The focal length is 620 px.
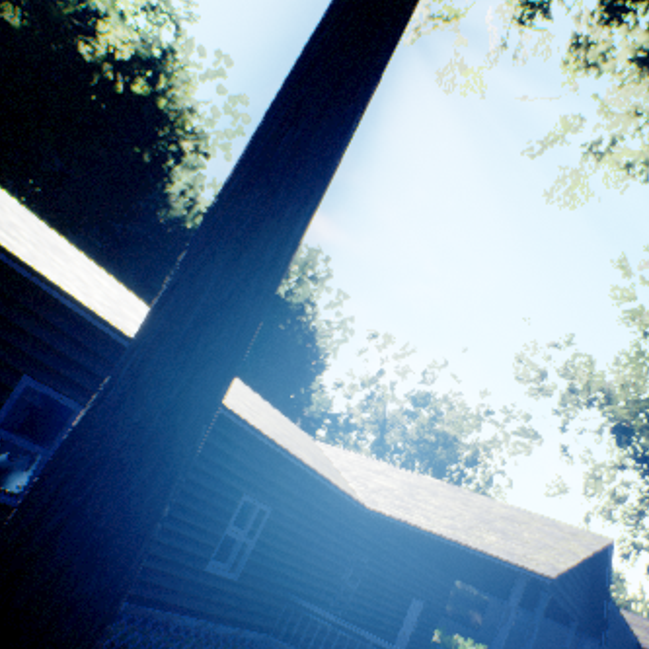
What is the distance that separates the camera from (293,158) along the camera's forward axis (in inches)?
162

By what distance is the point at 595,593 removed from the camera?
17362 mm

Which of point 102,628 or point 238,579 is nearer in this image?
point 102,628

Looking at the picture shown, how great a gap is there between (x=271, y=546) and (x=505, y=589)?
814cm

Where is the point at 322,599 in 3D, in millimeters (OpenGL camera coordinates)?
(-41, -6941, -15012)

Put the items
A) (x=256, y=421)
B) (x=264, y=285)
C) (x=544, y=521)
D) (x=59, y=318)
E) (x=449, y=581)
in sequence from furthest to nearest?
1. (x=449, y=581)
2. (x=544, y=521)
3. (x=256, y=421)
4. (x=59, y=318)
5. (x=264, y=285)

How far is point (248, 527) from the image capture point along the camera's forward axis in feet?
50.0

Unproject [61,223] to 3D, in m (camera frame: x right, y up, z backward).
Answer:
(-17.14, 6.29, -45.43)

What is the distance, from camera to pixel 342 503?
591 inches

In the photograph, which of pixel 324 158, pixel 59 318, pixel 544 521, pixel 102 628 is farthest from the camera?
pixel 544 521

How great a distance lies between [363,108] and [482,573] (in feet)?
47.9

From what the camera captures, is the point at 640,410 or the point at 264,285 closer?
the point at 264,285

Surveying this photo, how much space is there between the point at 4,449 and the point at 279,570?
10.0 meters

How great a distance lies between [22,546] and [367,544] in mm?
14304

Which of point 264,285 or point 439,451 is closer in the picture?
point 264,285

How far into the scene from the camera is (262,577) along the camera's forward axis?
1304 centimetres

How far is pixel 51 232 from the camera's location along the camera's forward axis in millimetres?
13705

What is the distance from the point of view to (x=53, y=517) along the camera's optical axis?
10.4ft

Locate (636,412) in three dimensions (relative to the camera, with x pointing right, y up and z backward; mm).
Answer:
(14728, -4157, -27541)

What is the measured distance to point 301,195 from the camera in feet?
13.5

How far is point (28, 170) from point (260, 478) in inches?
1688

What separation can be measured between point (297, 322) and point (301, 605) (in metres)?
37.0

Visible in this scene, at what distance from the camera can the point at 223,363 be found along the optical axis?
3.69 m
